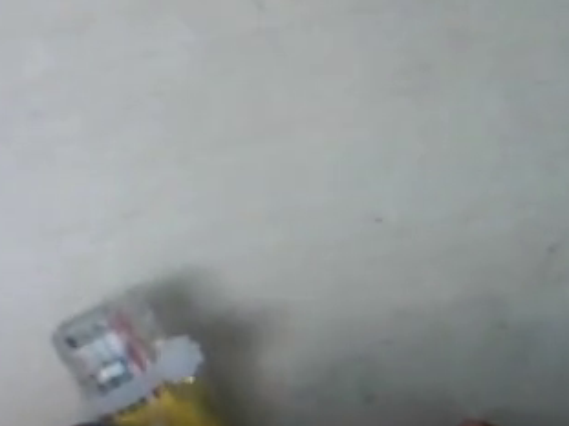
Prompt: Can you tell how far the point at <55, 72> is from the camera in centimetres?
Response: Estimated at 12.7 cm.

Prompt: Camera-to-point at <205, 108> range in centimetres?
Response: Around 12.9 cm.

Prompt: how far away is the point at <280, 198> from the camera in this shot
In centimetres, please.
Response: The depth is 13.0 cm.

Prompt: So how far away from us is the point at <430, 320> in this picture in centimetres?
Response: Roughly 13.3 cm from the viewpoint.

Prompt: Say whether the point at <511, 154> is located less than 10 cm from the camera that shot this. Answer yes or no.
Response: No

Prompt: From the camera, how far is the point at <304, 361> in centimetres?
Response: Roughly 13.3 cm.

